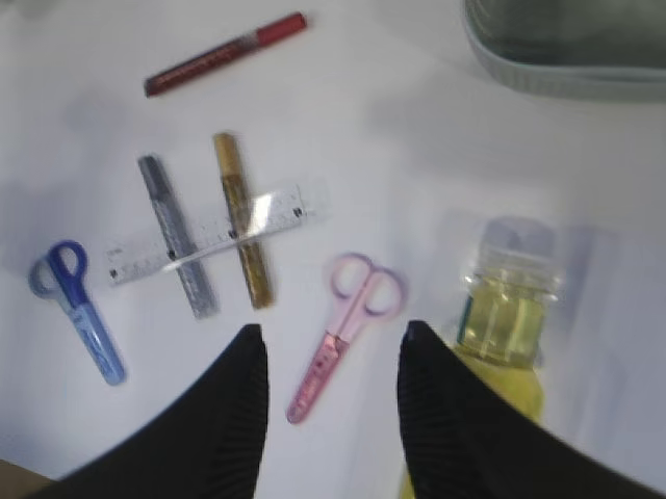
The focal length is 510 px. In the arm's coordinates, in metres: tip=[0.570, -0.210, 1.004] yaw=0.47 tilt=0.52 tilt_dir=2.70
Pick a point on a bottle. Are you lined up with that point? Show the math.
Bottle: at (512, 283)
Spot straight below the gripper: (435, 261)
Error right in the picture ~ 0.045 m
Error up in the picture ~ -0.006 m
Picture right, in the arm's axes = (cos(yaw), sin(yaw)) = (cos(0.47), sin(0.47)) = (0.892, 0.453)
Picture up, in the arm's axes = (-sin(yaw), cos(yaw)) = (-0.453, 0.892)
Move = error right * picture right + error up * picture up = 0.045 * (0.892, 0.453) + (-0.006) * (-0.453, 0.892) = (0.043, 0.015) m
New position = tip + move = (0.570, -0.210) + (0.043, 0.015) = (0.613, -0.195) m
Distance to move = sqrt(0.043**2 + 0.015**2) = 0.046 m
Lined up (within 0.02 m)? 0.046 >= 0.02, so no
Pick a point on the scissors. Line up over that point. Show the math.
Scissors: at (52, 281)
Spot straight below the gripper: (435, 261)
Error right in the picture ~ -0.301 m
Error up in the picture ~ -0.022 m
Picture right, in the arm's axes = (cos(yaw), sin(yaw)) = (cos(0.47), sin(0.47)) = (0.892, 0.453)
Picture up, in the arm's axes = (-sin(yaw), cos(yaw)) = (-0.453, 0.892)
Move = error right * picture right + error up * picture up = -0.301 * (0.892, 0.453) + (-0.022) * (-0.453, 0.892) = (-0.259, -0.156) m
New position = tip + move = (0.570, -0.210) + (-0.259, -0.156) = (0.311, -0.366) m
Distance to move = sqrt((-0.259)**2 + (-0.156)**2) = 0.302 m
Lined up before moving (within 0.02 m)? 0.302 >= 0.02, so no
